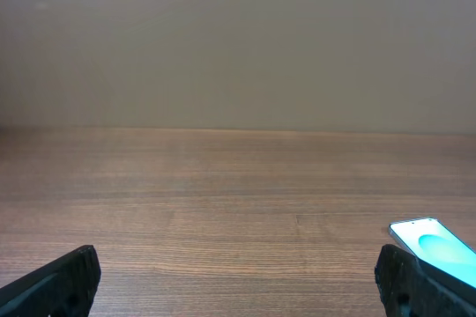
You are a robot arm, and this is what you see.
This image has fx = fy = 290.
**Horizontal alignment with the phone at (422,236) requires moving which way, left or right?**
right

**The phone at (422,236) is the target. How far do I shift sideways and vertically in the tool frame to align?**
right by 22.0 cm / down by 16.1 cm

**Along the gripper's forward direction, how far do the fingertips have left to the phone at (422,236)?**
19.5 cm

